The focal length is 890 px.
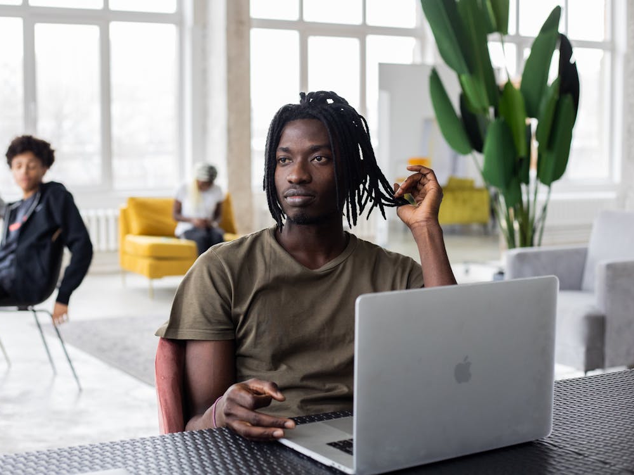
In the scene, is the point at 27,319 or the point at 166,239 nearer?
the point at 27,319

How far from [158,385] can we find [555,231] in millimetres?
10598

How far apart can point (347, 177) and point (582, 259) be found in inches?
139

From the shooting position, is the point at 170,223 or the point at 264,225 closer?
the point at 170,223

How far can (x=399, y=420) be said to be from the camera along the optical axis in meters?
1.09

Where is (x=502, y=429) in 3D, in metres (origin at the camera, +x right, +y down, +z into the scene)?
(0.25, 0.26, 1.21)

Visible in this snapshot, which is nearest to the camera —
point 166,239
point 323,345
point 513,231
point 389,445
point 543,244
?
point 389,445

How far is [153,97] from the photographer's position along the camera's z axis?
942 cm

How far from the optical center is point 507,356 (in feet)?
3.89

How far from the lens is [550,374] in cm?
125

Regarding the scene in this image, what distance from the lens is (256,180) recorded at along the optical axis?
10.1 m

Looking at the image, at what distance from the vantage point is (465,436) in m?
1.17

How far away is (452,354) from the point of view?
1124 millimetres

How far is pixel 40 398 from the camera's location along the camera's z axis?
422cm

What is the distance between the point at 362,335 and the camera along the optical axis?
104 cm

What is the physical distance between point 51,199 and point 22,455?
9.95ft

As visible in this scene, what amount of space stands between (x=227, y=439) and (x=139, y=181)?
27.3 feet

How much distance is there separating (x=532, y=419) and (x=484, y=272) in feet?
25.9

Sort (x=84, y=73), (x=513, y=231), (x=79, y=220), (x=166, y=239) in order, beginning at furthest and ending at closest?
(x=84, y=73)
(x=166, y=239)
(x=513, y=231)
(x=79, y=220)

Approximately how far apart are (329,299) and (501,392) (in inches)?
19.3

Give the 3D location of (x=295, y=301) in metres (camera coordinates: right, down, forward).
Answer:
(-0.04, 0.12, 1.61)

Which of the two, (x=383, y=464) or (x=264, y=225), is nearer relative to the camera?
(x=383, y=464)

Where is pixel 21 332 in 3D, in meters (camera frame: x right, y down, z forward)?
(-1.93, 0.62, 5.78)
